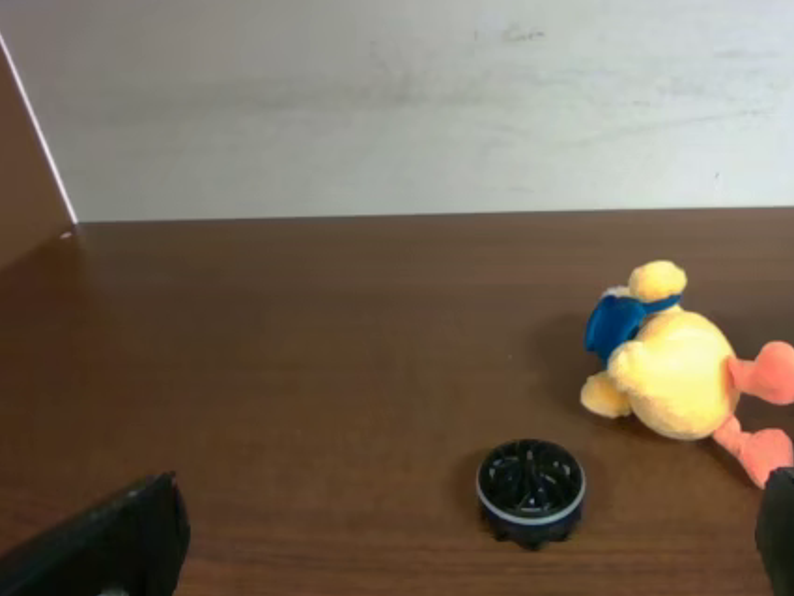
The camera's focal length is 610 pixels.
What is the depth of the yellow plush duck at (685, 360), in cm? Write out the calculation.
Real span ≈ 10.6 cm
Endpoints: (593, 319), (778, 402)
Span in pixels = √((778 − 593)² + (402 − 319)²) = 203 px
Distance from the camera = focal length × real span / span in pixels = 610 × 10.6 / 203 = 31.9 cm
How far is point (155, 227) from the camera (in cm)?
65.8
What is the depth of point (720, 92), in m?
0.546
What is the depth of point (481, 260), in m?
0.540
